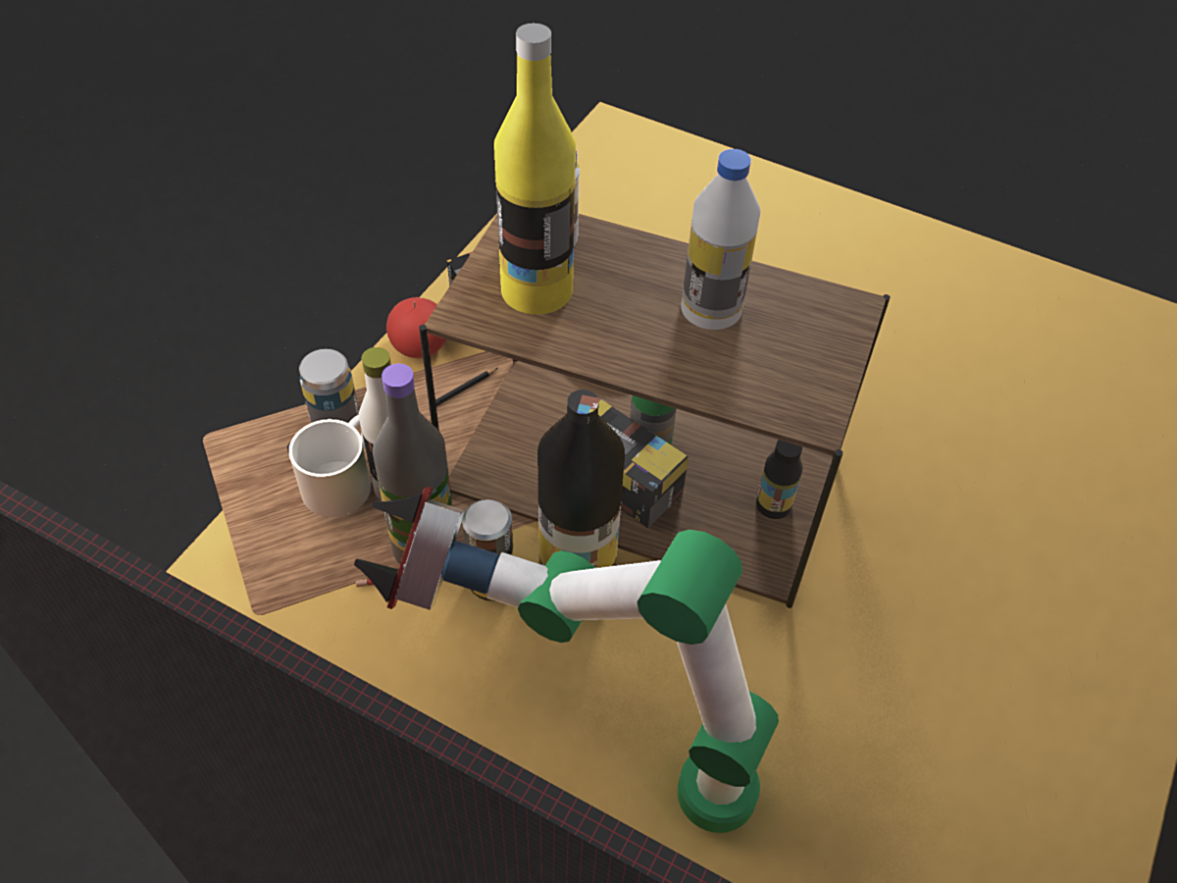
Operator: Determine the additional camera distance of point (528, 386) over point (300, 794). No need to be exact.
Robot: 0.6 m
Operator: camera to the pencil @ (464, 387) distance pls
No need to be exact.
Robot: 1.5 m
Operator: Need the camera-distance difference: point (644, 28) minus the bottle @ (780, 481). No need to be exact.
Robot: 2.0 m
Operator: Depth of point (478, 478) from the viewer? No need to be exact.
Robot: 1.4 m
